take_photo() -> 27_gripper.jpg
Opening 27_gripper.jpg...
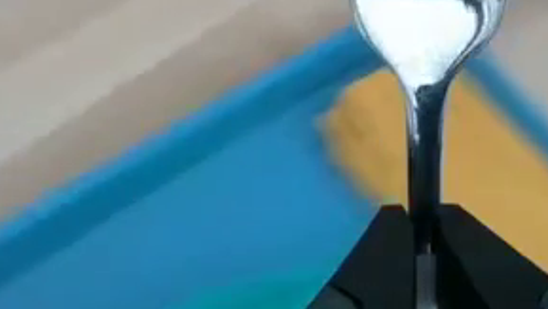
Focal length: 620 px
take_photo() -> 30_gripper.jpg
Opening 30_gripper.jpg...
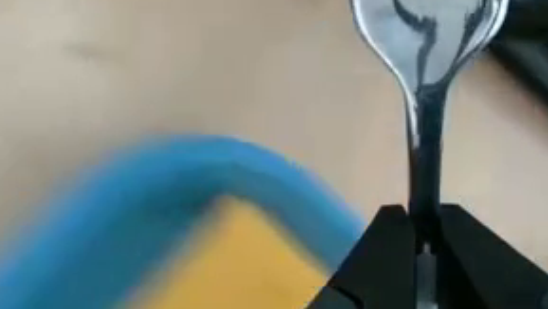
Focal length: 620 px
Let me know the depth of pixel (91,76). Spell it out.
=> twenty-two centimetres
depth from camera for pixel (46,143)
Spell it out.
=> twenty-one centimetres
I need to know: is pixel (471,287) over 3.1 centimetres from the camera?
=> yes
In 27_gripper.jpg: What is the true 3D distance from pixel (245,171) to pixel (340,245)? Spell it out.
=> seven centimetres
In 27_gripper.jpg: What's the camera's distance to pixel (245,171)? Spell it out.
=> thirty-seven centimetres
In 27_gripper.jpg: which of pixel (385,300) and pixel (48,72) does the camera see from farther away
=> pixel (48,72)
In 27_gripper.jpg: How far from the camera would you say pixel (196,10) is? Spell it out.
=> forty-one centimetres
